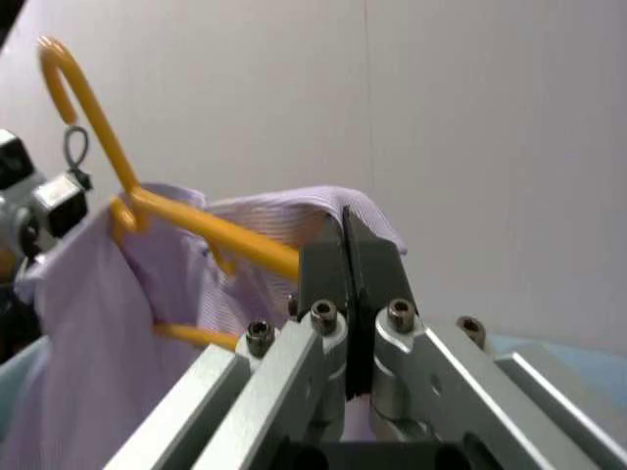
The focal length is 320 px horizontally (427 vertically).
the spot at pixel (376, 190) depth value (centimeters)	64.8
